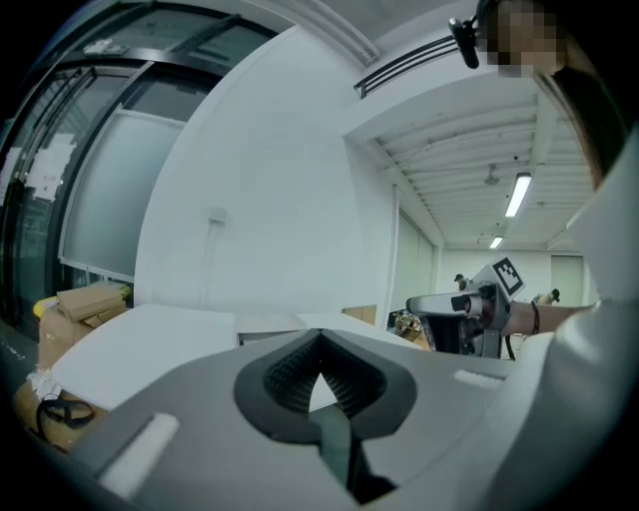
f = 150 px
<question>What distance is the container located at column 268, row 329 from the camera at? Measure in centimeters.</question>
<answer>43.8 centimeters</answer>
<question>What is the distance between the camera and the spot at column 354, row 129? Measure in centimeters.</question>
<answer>116.3 centimeters</answer>
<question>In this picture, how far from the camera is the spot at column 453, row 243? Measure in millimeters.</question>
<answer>4185 millimeters</answer>
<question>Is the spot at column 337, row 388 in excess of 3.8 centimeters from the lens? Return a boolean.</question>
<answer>True</answer>
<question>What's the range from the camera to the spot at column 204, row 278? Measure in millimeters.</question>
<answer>655 millimeters</answer>
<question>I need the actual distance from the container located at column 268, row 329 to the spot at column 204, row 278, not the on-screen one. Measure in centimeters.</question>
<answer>49.3 centimeters</answer>
